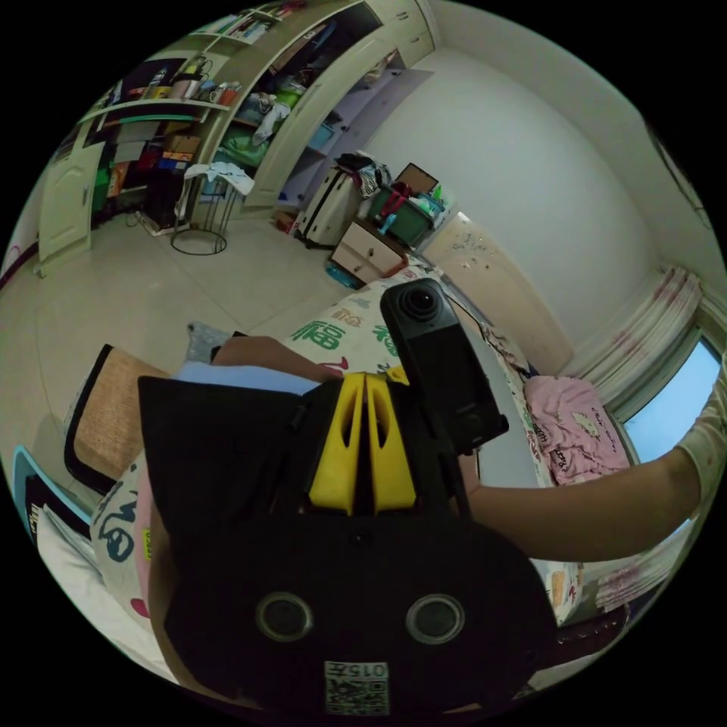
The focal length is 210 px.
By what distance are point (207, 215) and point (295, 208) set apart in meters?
1.36

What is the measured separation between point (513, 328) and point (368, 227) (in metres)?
2.00

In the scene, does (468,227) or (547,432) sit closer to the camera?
(547,432)

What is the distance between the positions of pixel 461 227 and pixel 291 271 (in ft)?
6.07

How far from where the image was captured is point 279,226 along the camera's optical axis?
212.6cm

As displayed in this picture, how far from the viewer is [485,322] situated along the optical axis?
2.15 meters

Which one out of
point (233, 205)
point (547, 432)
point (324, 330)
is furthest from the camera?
point (233, 205)

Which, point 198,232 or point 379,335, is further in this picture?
point 198,232

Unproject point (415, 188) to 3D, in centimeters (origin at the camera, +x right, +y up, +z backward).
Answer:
(50.1, 188.4, -167.0)

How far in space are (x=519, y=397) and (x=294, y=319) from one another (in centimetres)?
168.9

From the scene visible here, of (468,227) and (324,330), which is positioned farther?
(468,227)

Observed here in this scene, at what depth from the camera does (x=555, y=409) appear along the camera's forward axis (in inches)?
45.18

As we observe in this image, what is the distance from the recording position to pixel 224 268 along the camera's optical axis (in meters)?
1.30

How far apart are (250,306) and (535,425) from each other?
2090mm

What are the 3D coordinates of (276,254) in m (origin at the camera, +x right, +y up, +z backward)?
(-0.881, 1.134, -1.767)

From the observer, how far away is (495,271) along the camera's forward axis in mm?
1974

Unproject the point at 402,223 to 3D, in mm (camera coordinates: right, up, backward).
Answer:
(356, 1485, -1799)

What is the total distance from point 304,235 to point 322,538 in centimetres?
269.3

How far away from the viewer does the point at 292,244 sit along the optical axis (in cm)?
205.1

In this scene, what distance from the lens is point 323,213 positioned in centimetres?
186.4

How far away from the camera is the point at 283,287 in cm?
154.9

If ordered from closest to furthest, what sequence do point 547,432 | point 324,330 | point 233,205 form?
point 324,330 → point 547,432 → point 233,205

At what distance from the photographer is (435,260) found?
2132 mm
